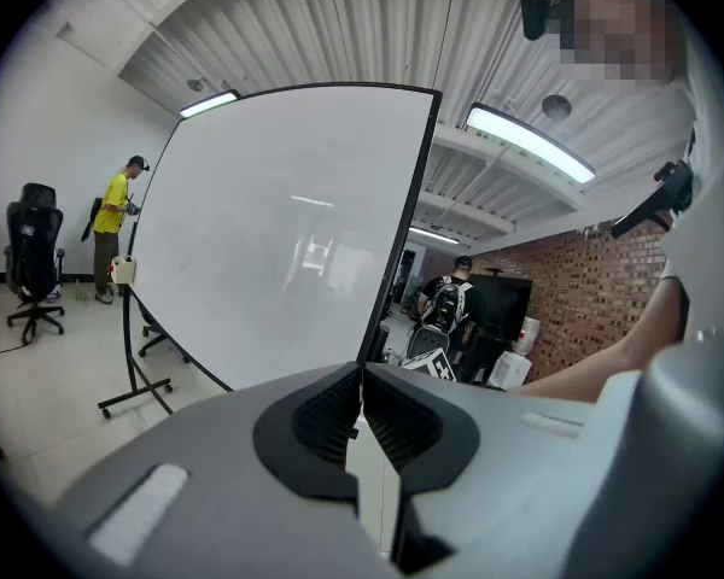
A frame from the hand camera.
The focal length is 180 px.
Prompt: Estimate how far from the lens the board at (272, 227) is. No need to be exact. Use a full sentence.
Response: The range from the camera to the board at (272, 227) is 36 centimeters.

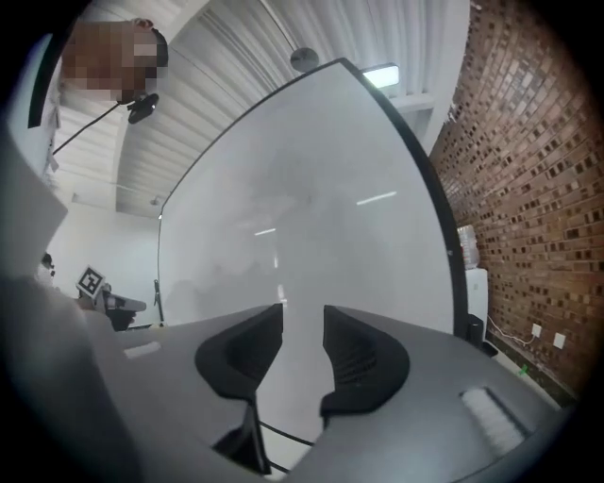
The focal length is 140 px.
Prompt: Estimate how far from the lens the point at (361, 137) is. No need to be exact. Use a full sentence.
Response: The range from the camera to the point at (361, 137) is 55 centimeters.

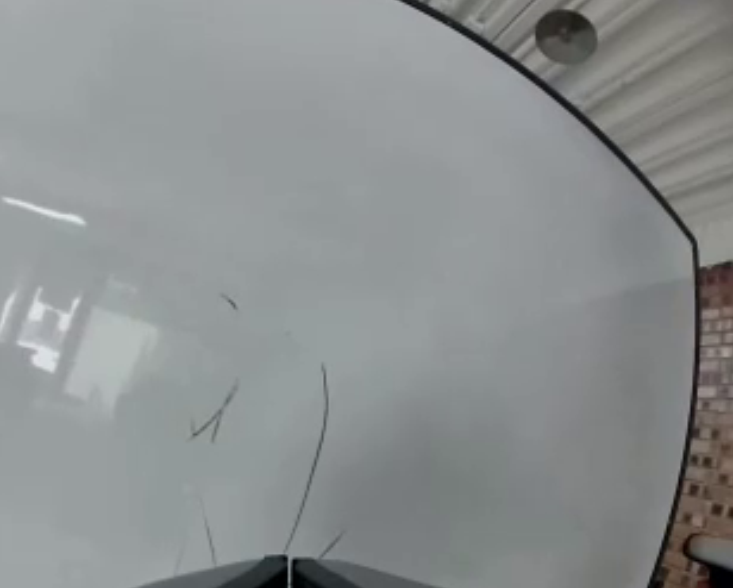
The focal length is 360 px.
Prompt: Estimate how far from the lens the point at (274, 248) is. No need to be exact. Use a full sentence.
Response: The range from the camera to the point at (274, 248) is 25 centimeters.

